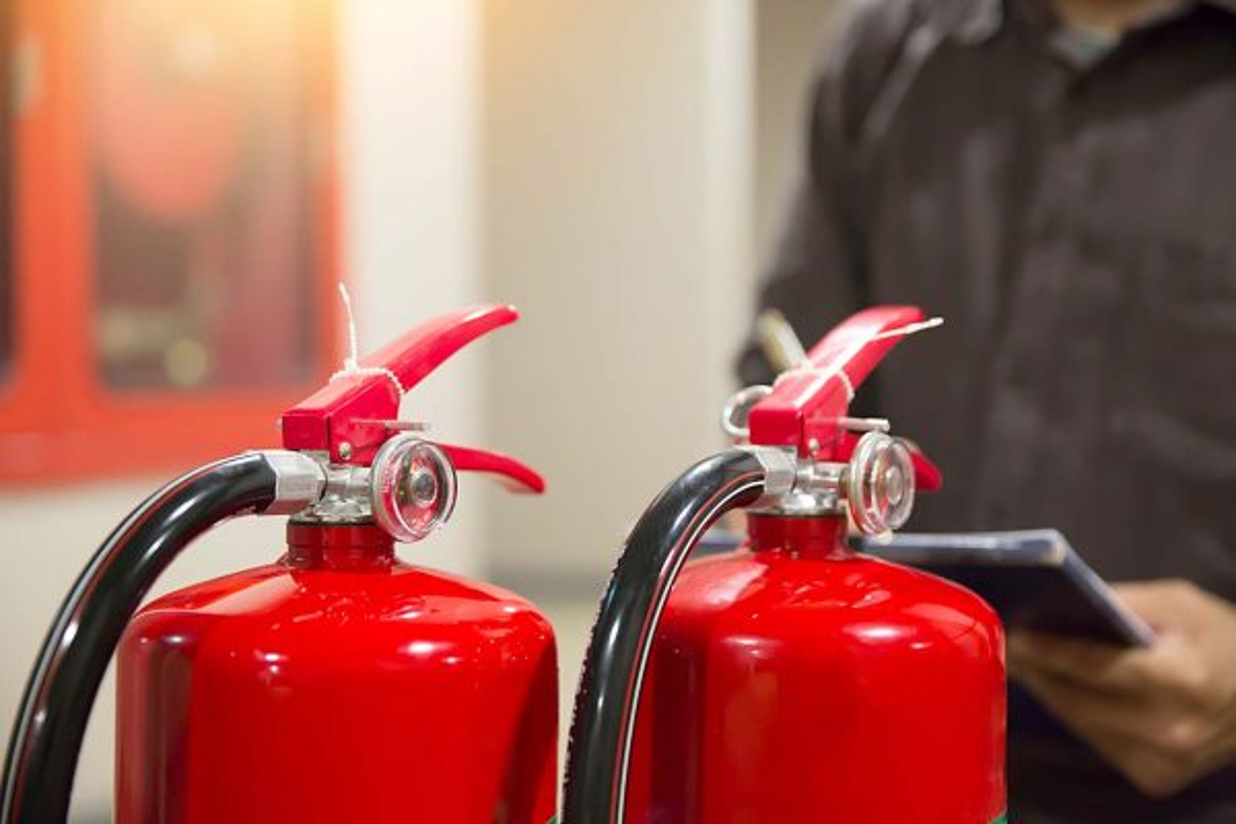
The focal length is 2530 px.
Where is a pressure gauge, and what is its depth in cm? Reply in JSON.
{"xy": [410, 487], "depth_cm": 91.7}
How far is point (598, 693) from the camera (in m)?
0.861
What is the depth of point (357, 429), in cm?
92.7
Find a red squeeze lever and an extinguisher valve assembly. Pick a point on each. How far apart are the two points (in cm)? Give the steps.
Red squeeze lever: pixel (382, 392), depth ≈ 93.6 cm
Extinguisher valve assembly: pixel (833, 433), depth ≈ 98.5 cm
Gap in the image plane ≈ 17.1 cm
Depth gap = 98.5 - 93.6 = 4.9 cm
Straight-line distance = √(gap in the image plane² + depth gap²) = √(17.1² + 4.9²) = 17.8 cm
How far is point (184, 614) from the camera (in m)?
0.888
